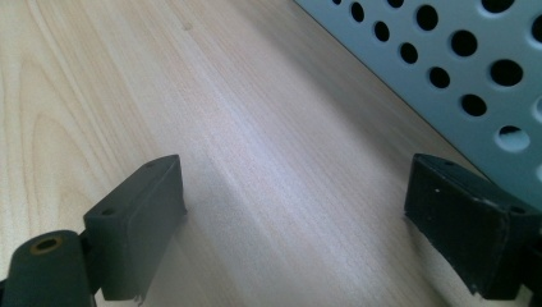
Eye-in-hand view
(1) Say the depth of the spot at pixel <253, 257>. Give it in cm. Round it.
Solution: approximately 9 centimeters
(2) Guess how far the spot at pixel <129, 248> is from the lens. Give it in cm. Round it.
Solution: approximately 6 centimeters
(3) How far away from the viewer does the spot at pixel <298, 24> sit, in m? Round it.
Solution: approximately 0.15 meters
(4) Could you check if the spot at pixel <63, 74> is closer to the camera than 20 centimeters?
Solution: yes
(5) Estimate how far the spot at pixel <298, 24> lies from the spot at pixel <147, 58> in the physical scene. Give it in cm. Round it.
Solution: approximately 8 centimeters
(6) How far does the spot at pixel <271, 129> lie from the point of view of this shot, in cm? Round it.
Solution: approximately 12 centimeters
